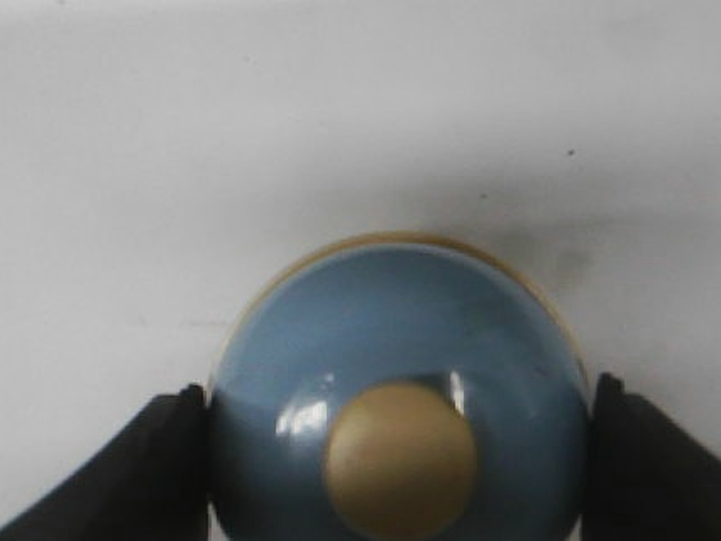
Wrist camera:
is point (x=549, y=323) closer than 50 mm to the camera
(1) Yes (2) No
=> 2
is point (x=134, y=159) closer than 300 mm to the camera
(1) No (2) Yes
=> 2
is point (x=655, y=256) closer than 400 mm to the camera
(1) No (2) Yes
=> 2
